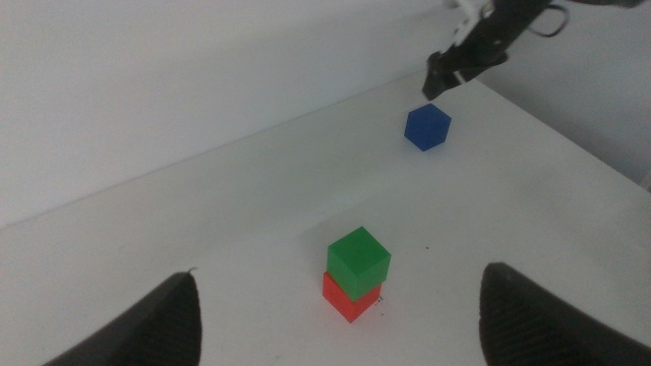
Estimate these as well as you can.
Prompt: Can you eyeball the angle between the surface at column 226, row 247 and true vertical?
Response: Roughly 90 degrees

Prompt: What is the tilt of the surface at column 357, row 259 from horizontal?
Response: Roughly 4 degrees

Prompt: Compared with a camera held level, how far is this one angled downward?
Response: Roughly 47 degrees

